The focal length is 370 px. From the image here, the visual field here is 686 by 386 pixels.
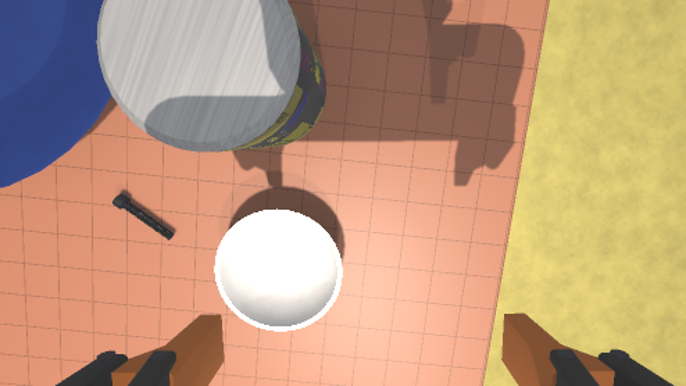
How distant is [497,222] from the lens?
24.7 centimetres

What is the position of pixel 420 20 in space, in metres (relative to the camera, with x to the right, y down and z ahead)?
(0.049, -0.109, 0.231)

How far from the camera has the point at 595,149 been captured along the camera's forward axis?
1050mm

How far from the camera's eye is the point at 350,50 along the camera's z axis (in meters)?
0.24

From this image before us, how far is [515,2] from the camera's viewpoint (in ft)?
0.74

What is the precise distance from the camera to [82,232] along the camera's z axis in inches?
10.35

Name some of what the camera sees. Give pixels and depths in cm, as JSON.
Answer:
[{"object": "can", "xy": [207, 52], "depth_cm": 13.3}, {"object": "bowl", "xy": [278, 270], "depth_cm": 25.6}, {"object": "plate", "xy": [7, 60], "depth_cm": 24.4}, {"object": "bolt", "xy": [139, 214], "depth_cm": 25.2}]

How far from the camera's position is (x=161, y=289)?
26.6 cm

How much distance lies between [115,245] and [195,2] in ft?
0.65

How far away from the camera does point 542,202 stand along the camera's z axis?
108.0 cm

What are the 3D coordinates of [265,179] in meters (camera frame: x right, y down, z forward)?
(-0.051, -0.009, 0.251)

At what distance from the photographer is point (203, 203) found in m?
0.26

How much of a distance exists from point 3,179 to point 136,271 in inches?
3.68

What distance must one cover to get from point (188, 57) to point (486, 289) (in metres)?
0.23

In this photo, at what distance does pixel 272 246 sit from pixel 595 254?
1.20 m
